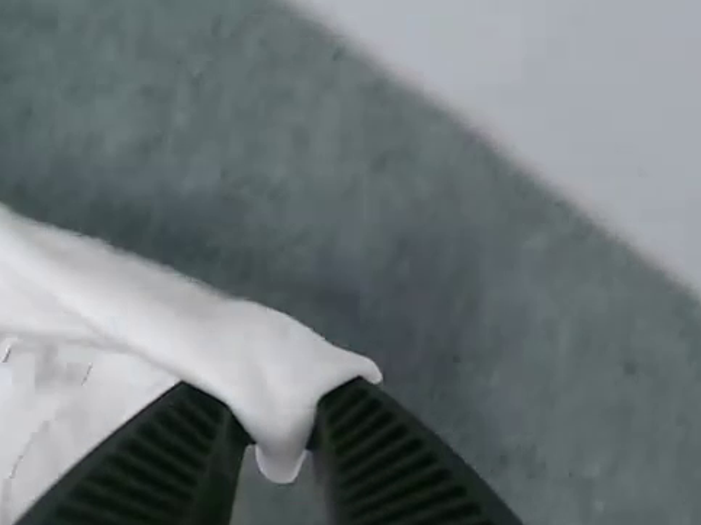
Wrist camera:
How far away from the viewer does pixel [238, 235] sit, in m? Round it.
Somewhere near 0.28 m.
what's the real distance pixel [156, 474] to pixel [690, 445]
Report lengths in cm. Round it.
~37 cm
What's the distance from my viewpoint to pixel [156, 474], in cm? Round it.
Its depth is about 9 cm.
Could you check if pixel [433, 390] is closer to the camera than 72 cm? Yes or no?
yes
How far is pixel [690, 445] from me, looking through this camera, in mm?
About 380 mm from the camera.
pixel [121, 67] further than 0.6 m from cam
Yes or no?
no
